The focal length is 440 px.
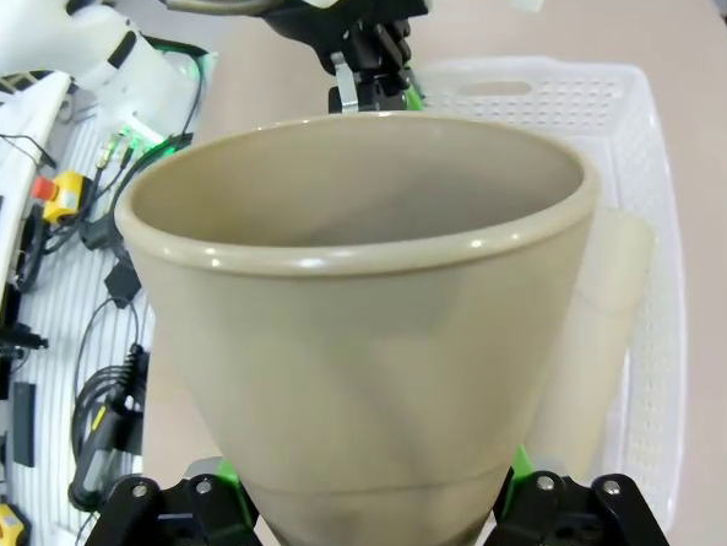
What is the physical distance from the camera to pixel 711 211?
27.1 cm

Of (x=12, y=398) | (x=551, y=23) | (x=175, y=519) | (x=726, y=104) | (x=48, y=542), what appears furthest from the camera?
(x=12, y=398)

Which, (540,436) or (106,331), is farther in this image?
(106,331)

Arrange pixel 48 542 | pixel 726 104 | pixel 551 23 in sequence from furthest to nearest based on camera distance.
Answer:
1. pixel 48 542
2. pixel 551 23
3. pixel 726 104

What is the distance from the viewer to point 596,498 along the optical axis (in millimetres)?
88

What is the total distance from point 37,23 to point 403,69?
1.458 feet

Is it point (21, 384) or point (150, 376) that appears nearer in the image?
point (150, 376)

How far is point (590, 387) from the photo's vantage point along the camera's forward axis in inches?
8.18

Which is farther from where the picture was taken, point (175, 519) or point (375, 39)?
point (375, 39)

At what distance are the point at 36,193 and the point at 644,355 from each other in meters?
0.83

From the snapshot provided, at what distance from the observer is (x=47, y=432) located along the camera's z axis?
57.5cm

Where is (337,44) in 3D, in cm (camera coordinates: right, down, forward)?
(-1.3, -11.1, 19.7)

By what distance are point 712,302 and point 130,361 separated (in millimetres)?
615

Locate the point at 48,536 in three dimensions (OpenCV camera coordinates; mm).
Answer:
(-535, 439, 516)

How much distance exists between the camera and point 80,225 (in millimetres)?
612

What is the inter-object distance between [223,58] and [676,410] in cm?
54.6

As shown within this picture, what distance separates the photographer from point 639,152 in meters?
0.25

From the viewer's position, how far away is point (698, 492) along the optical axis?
21.9 centimetres

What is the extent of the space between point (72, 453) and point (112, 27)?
62.1 centimetres

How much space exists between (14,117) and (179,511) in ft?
3.81

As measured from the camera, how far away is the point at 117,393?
1.630ft

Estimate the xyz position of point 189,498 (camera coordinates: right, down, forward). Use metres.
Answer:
(-0.044, 0.056, 0.095)

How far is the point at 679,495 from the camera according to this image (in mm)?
223
